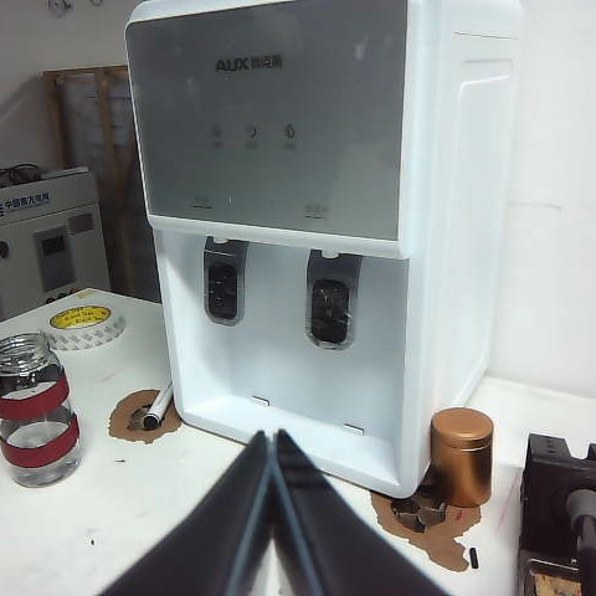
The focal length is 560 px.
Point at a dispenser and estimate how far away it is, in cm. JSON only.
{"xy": [316, 222], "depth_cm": 39.6}
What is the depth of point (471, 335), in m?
0.536
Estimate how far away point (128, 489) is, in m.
0.491
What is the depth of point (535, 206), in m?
0.559
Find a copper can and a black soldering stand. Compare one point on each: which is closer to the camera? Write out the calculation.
Copper can: pixel (461, 457), depth ≈ 44.1 cm
Black soldering stand: pixel (582, 509), depth ≈ 34.4 cm
Depths: 34.4 < 44.1
Closer to the camera: black soldering stand
